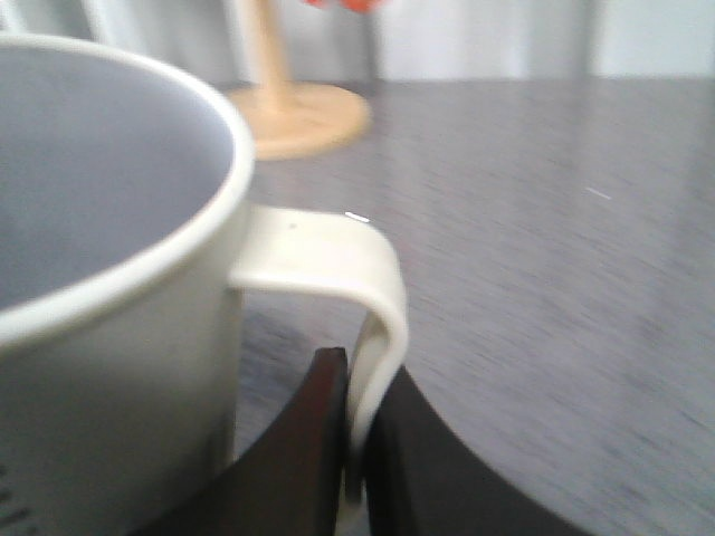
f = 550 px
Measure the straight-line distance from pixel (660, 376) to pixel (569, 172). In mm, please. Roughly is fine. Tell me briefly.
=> Approximately 163 millimeters.
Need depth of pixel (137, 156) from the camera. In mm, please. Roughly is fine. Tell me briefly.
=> Close to 103 millimeters.
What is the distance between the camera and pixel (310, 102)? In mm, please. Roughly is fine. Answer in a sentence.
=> Its depth is about 435 millimeters.
